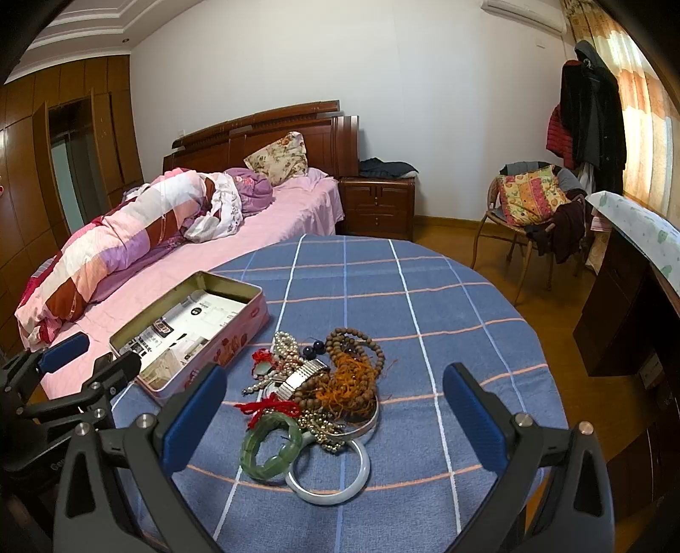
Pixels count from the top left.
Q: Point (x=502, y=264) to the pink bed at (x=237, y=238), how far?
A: 161.2cm
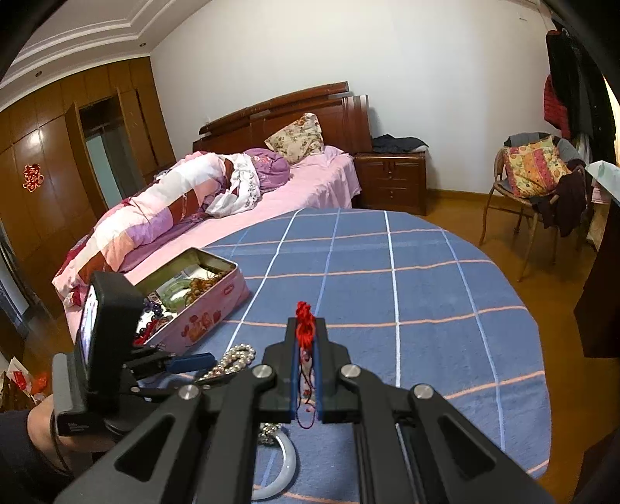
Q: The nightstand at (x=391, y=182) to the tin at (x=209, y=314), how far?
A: 161.4cm
